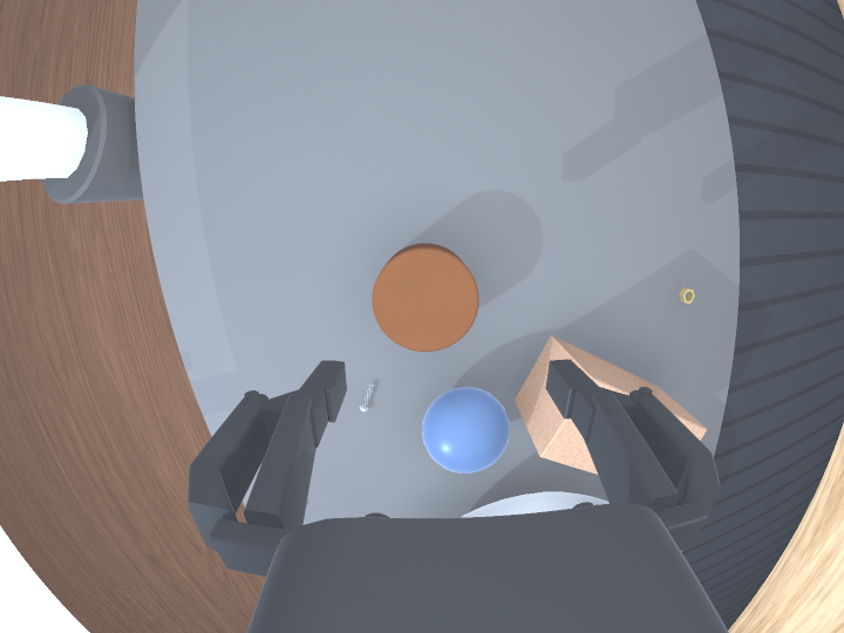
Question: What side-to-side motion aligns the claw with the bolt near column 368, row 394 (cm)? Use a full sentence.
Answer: The off-center distance of the bolt near column 368, row 394 from the gripper centerline is 4.3 cm to the left.

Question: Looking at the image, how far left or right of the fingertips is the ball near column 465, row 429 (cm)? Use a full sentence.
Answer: To line the gripper up with the ball near column 465, row 429, it needs to move 1.3 cm to the right.

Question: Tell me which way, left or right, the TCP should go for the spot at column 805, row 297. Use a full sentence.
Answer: Aligning the TCP with the spot at column 805, row 297 requires a shift to the right.

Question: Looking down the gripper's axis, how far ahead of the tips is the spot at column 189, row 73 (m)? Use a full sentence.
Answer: Measured along the approach axis, the fingertips are short of the spot at column 189, row 73 by 0.090 m.

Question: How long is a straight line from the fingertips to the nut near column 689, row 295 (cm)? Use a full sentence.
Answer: The Euclidean distance from the gripper fingertips to the nut near column 689, row 295 is 19.1 cm.

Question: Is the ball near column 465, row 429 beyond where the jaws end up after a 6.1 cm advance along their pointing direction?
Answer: nope

